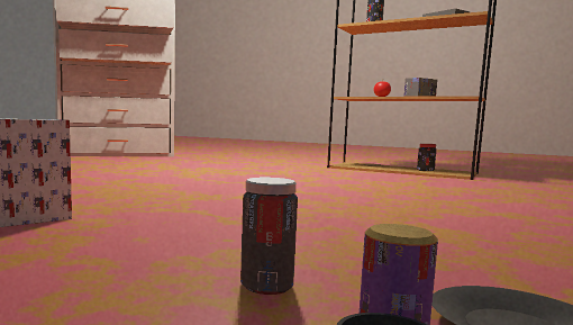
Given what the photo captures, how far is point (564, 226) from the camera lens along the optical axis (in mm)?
1104

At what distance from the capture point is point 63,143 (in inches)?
35.10

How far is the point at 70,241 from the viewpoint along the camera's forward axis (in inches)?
29.77

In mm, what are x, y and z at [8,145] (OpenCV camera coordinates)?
(-519, -33, 817)

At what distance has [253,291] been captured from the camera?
0.585 metres

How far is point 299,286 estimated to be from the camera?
62.0 cm

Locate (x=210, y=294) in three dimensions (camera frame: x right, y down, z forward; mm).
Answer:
(-94, 163, 569)

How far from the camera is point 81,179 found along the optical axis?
1.475m

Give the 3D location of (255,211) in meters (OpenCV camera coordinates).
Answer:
(-0.038, 0.060, 0.570)

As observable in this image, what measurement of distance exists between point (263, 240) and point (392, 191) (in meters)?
0.995

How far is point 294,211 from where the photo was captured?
1.922 ft

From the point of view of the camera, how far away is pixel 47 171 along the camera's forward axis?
2.865ft

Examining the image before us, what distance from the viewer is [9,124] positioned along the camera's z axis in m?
0.816
